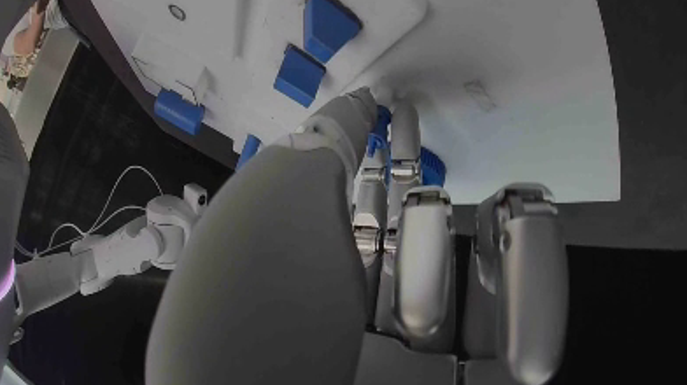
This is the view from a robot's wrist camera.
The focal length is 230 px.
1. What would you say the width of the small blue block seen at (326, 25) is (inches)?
0.7 in
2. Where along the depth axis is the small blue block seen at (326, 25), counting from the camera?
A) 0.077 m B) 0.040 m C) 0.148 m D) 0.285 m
A)
